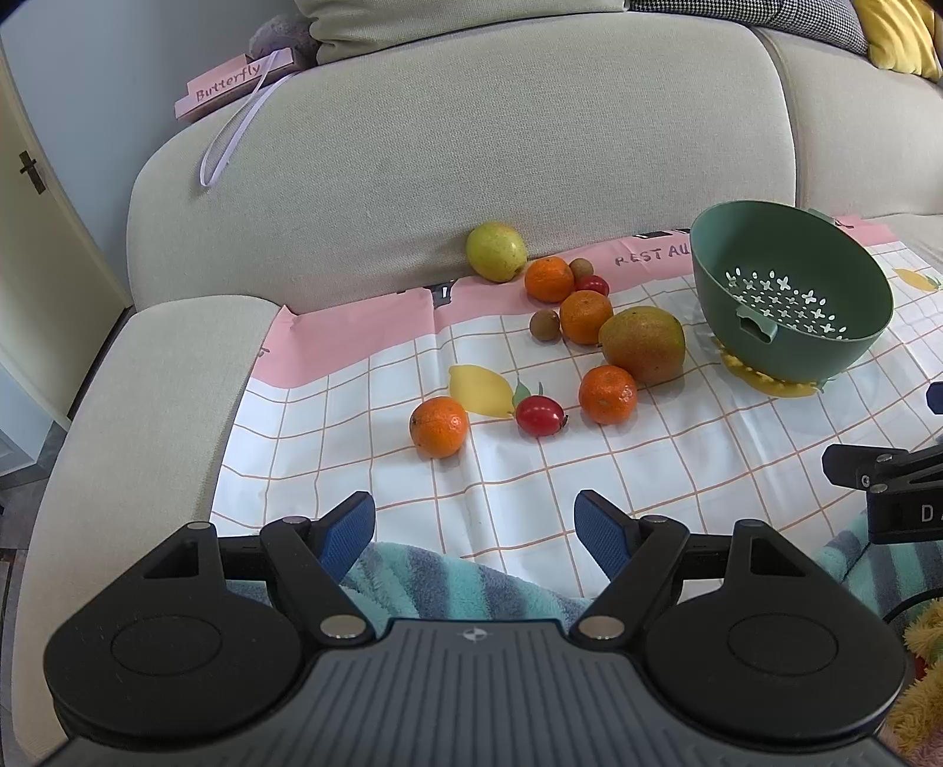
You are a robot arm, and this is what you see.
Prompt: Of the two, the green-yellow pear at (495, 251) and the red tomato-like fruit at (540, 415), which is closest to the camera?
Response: red tomato-like fruit

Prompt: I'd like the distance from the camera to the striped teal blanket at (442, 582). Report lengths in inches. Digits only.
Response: 6.9

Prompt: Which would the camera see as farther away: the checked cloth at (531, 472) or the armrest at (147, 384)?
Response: armrest

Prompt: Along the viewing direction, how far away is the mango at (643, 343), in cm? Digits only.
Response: 30.4

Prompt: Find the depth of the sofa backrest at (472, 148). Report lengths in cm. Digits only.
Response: 43.6

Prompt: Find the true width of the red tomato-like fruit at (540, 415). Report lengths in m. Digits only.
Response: 0.033

